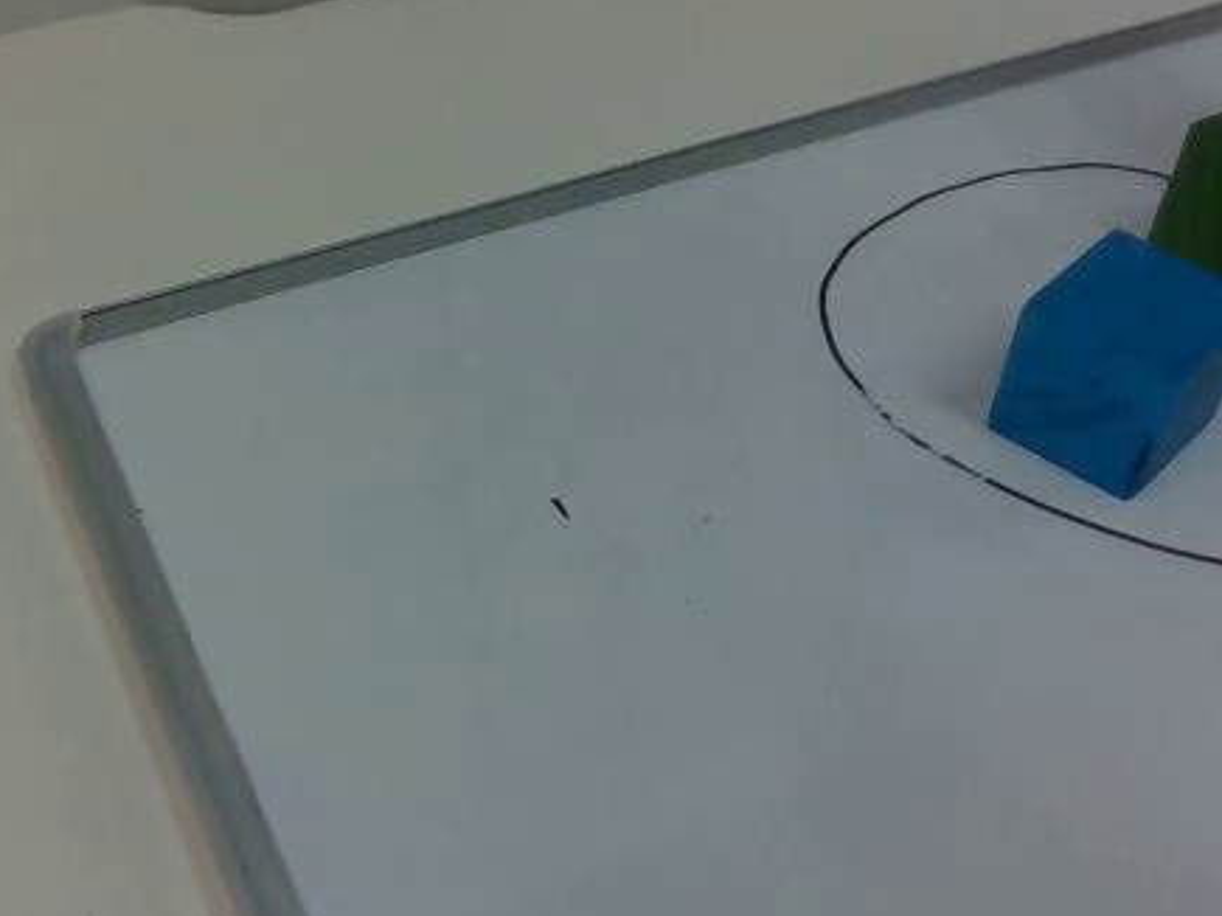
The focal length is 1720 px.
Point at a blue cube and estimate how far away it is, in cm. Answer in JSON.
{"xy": [1122, 355], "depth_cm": 49.6}
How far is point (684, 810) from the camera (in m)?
0.453
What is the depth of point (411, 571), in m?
0.512
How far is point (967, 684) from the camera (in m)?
0.478
